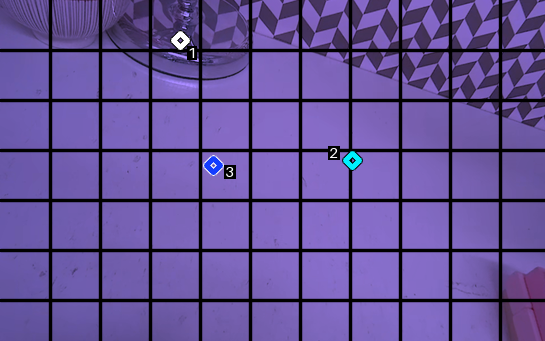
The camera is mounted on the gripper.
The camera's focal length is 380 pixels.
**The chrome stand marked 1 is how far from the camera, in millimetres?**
359 mm

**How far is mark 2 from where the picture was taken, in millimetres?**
356 mm

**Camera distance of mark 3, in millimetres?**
299 mm

